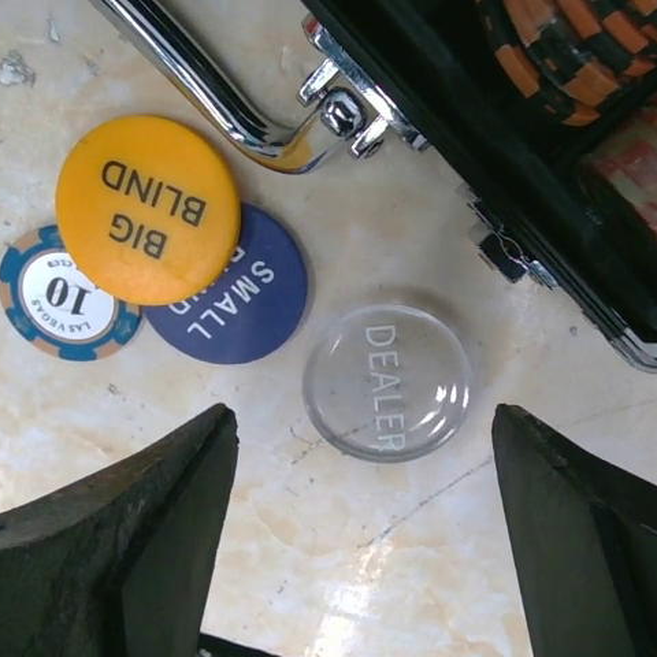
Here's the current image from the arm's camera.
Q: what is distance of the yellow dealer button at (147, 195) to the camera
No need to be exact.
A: about 15 cm
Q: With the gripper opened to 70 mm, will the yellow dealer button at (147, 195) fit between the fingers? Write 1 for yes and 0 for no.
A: 1
